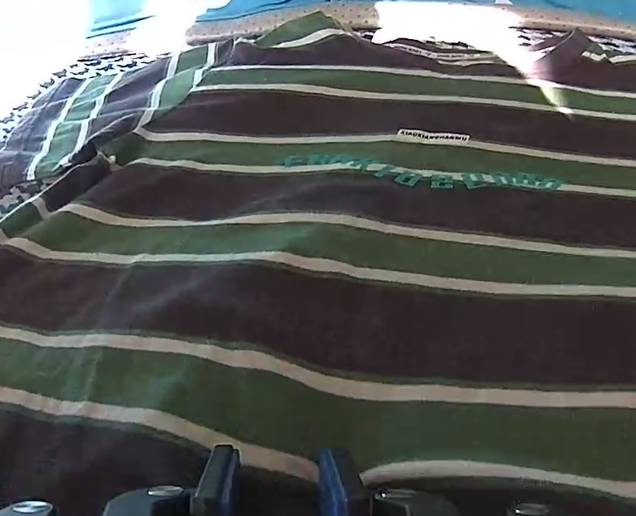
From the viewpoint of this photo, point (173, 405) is 18 cm away.
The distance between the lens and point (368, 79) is 38 cm.
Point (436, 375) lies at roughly 19 cm from the camera.
